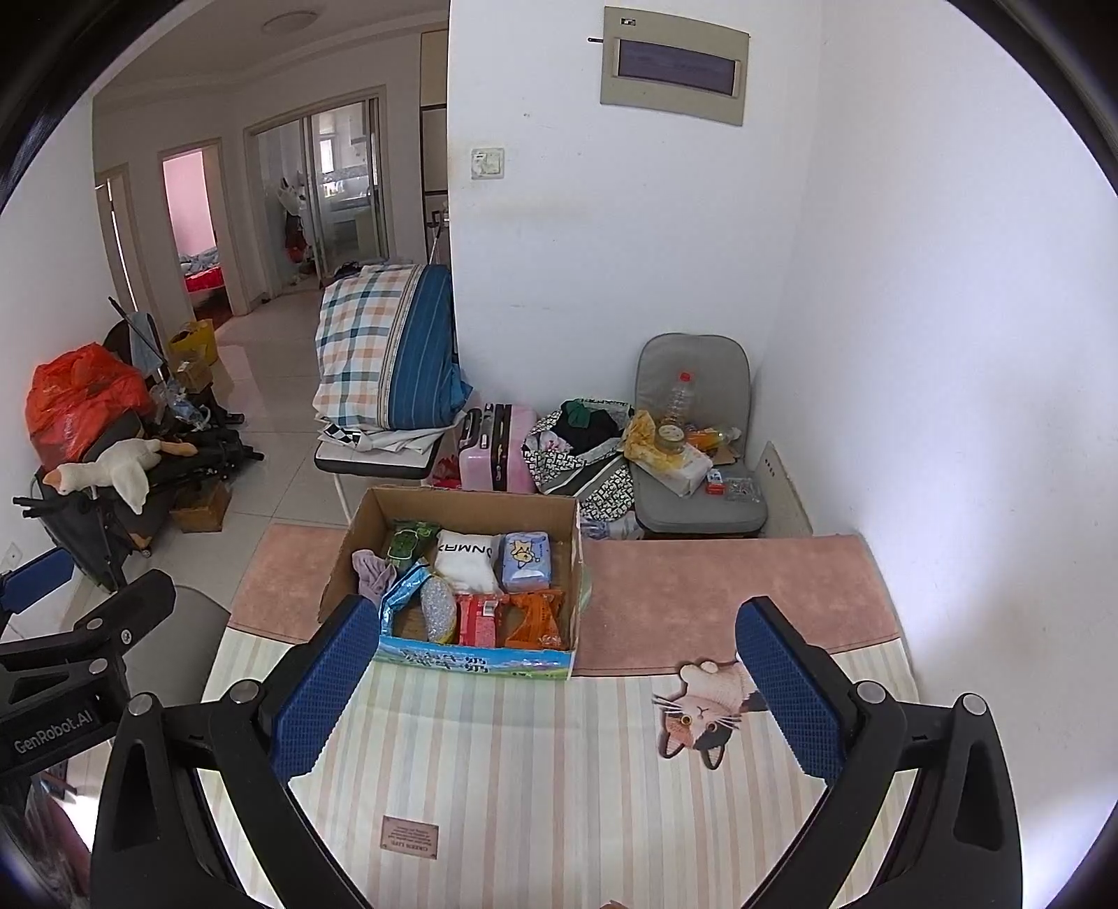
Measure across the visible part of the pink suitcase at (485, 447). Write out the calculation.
Real size ≈ 19.6 cm
Opposite edges: (458, 447), (522, 448)
Apparent size = √((522 - 458)² + (448 - 447)²) = 64 px
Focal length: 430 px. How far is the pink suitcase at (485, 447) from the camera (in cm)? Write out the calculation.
Distance = focal length × real size / apparent size = 430 × 19.6 / 64 = 131.7 cm
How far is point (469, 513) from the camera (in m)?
0.684
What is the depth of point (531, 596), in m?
0.600
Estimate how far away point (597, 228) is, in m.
1.039
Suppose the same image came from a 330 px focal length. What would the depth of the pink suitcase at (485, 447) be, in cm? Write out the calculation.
Distance = focal length × real size / apparent size = 330 × 19.6 / 64 = 101.1 cm
